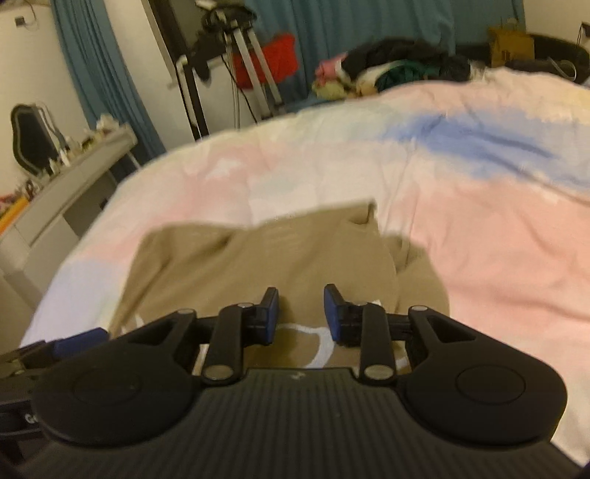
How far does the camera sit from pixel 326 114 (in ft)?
1.829

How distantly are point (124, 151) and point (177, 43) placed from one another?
824mm

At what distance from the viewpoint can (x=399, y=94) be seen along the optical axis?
53.7 cm

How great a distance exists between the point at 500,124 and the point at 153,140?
1.993 m

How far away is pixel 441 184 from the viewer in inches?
11.62

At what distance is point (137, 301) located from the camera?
0.652 ft

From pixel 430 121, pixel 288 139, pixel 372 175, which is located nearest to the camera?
pixel 372 175

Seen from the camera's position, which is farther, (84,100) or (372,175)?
(84,100)

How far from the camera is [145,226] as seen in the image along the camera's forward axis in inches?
16.51

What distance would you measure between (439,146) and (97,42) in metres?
2.109

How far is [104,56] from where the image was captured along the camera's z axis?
1.255 metres

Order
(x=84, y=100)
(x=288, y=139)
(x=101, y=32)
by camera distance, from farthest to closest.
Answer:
1. (x=84, y=100)
2. (x=101, y=32)
3. (x=288, y=139)

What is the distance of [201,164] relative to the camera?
20.96 inches

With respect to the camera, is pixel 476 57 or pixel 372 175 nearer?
pixel 372 175

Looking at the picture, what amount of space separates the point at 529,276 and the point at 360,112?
0.450 meters

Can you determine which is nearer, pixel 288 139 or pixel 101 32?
pixel 288 139

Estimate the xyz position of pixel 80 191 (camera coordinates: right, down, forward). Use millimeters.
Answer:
(-1118, -179, 1076)

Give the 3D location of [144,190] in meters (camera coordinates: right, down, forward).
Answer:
(-0.329, -0.077, 0.520)

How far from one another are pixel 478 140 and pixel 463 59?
0.971 metres

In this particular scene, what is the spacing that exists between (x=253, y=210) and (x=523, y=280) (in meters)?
0.320

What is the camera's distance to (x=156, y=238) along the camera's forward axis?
9.48 inches

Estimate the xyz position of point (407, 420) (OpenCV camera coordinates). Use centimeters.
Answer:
(2.2, 3.9, 4.2)

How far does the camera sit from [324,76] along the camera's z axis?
121.5cm
